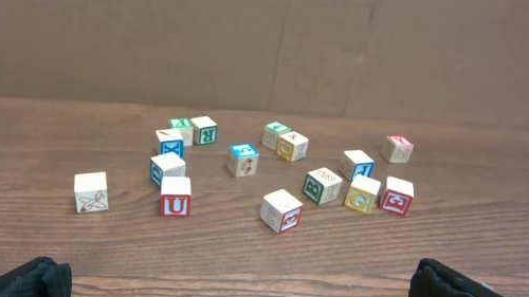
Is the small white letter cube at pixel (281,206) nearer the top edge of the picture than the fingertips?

Yes

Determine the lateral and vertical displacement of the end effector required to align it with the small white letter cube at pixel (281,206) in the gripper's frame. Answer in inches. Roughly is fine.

2 inches right, 5 inches down

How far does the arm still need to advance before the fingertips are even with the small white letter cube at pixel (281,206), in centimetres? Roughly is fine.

Roughly 22 centimetres

